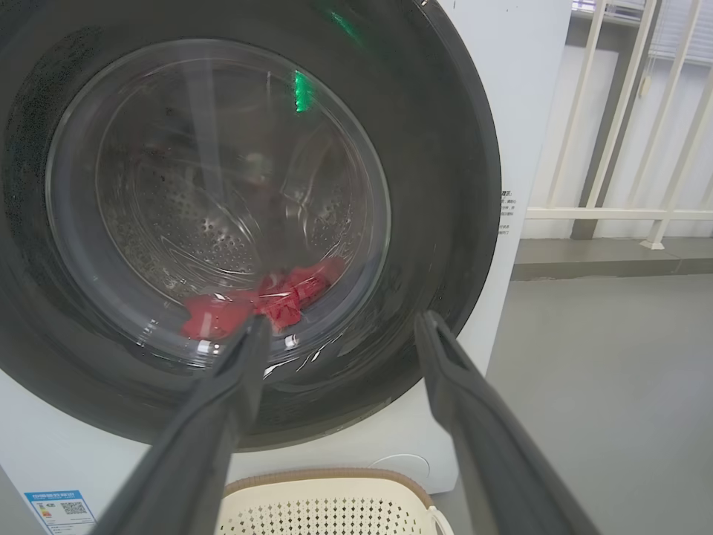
point (6, 31) depth from viewpoint (inches): 8.5
farther object (point (566, 116) | point (384, 441)): point (566, 116)
camera depth of point (535, 39) (inches): 11.8
